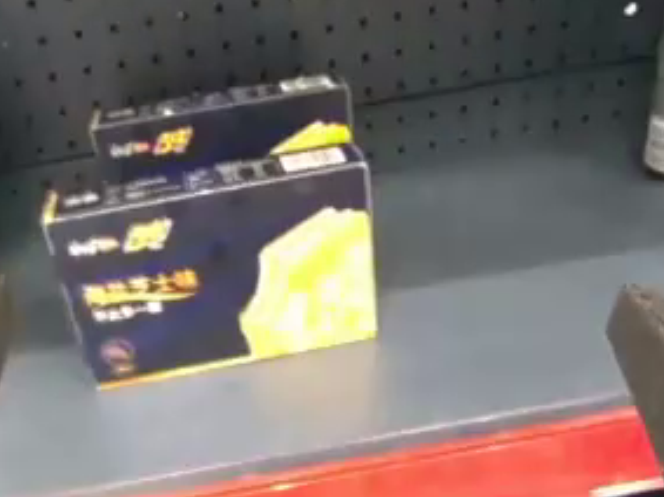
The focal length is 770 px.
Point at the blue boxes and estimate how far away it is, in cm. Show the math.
Location: (231, 235)
Endpoints: (65, 293), (372, 239)
Size in pixels = sqrt((372 - 65)^2 + (293 - 239)^2) = 312 px
Real size: about 15.3 cm
Distance from the camera = focal length * real size / size in pixels = 770 * 15.3 / 312 = 37.8 cm
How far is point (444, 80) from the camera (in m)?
0.565
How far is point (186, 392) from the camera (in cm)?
39.4
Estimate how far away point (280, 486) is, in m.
0.345
